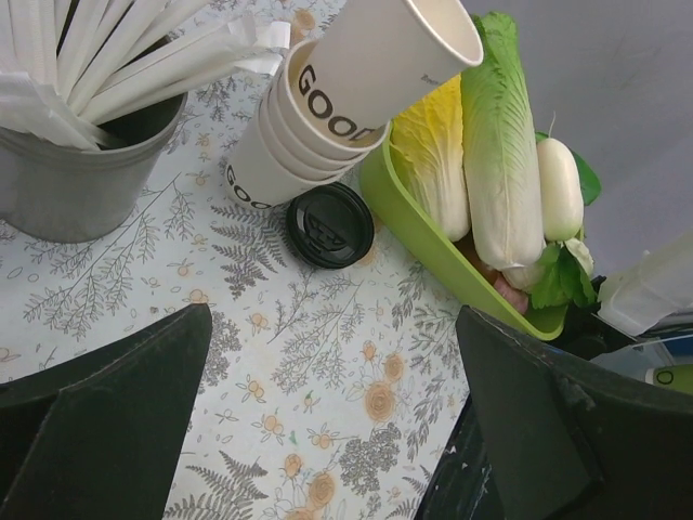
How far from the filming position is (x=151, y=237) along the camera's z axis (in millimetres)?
360

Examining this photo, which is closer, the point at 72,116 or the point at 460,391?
the point at 72,116

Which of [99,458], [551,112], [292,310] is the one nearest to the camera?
[99,458]

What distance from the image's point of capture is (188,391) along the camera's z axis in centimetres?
13.0

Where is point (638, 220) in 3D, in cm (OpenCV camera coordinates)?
(51.9, -7.5, 72.6)

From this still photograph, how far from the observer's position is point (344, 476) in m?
0.411

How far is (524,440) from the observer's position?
0.097 metres

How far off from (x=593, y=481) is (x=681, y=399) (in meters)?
0.021

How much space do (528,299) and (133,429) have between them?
1.749ft

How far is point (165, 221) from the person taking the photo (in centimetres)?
37.0

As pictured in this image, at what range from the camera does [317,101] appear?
276 mm

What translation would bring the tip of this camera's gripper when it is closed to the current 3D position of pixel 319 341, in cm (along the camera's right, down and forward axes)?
(-1.7, 6.0, 28.0)

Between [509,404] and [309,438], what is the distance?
329 mm

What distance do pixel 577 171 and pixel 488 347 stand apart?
0.488m

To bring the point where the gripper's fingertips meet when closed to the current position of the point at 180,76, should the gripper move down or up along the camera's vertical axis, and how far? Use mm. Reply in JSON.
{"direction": "up", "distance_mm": 119}

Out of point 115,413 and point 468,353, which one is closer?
point 115,413

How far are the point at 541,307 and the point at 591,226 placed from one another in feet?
1.231

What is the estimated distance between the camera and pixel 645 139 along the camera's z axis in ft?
2.088

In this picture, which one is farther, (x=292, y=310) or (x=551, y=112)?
(x=551, y=112)

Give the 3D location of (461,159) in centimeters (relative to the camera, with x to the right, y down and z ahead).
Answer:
(13.8, -11.6, 47.3)

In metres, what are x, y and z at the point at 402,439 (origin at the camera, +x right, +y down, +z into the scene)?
(0.070, 0.190, 0.460)

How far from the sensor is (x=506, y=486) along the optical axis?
0.108 m

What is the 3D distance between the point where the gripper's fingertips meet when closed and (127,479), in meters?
0.078

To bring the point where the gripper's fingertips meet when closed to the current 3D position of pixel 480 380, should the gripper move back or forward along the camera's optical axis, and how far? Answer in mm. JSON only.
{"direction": "back", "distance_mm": 23}

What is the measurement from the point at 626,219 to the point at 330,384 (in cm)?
63.0

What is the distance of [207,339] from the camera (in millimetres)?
149

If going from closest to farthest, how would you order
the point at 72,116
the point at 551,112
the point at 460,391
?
1. the point at 72,116
2. the point at 460,391
3. the point at 551,112
